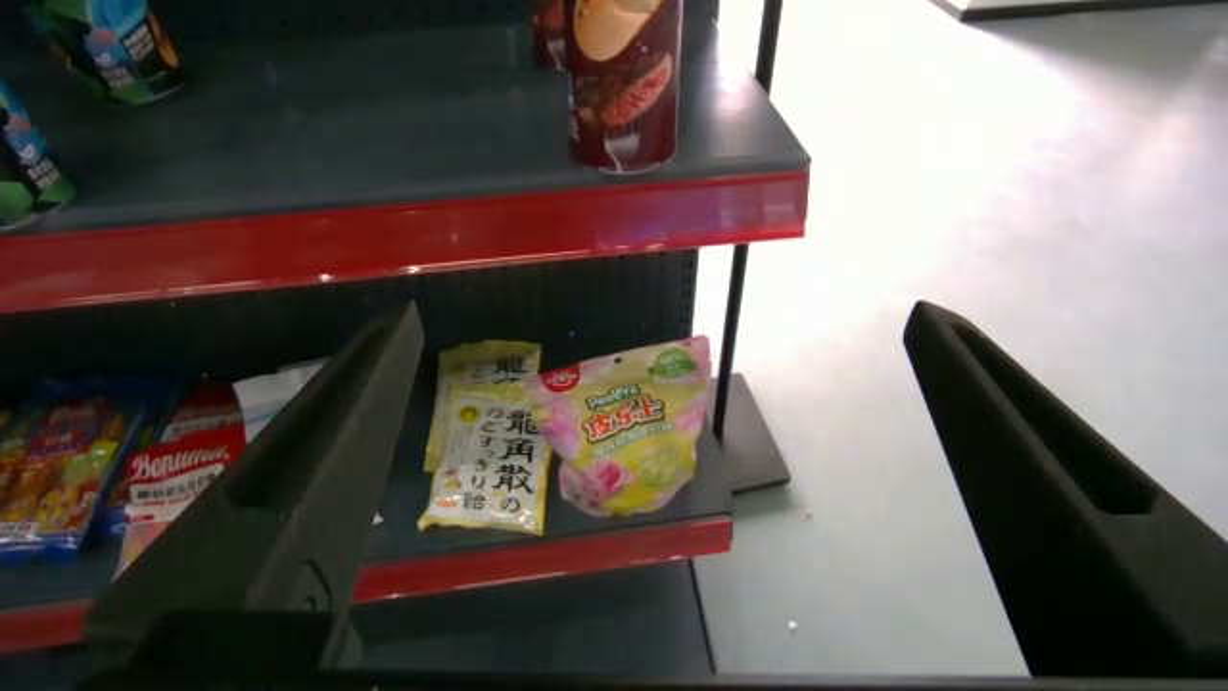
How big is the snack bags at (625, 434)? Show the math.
True size ≈ 15.4 cm
Opposite edges: (555, 452), (705, 415)
Apparent size = √((705 - 555)² + (452 - 415)²) = 154 px
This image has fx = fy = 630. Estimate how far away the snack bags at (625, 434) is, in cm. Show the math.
Distance = focal length × true size / apparent size = 630 × 15.4 / 154 = 63.0 cm
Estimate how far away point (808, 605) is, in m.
1.111
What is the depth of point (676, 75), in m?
0.345
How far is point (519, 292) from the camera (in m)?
0.808
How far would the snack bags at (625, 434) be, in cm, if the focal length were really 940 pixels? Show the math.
Distance = focal length × true size / apparent size = 940 × 15.4 / 154 = 94.0 cm
